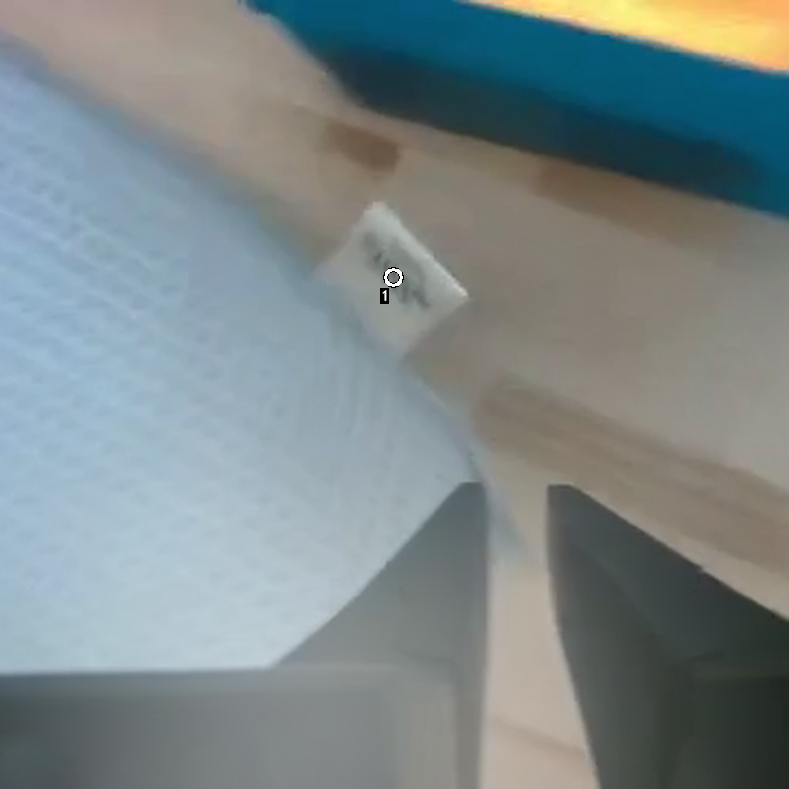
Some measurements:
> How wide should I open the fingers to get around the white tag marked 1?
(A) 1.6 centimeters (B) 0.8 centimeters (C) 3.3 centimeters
C
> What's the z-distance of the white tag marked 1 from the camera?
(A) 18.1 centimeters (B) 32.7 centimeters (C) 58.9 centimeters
A
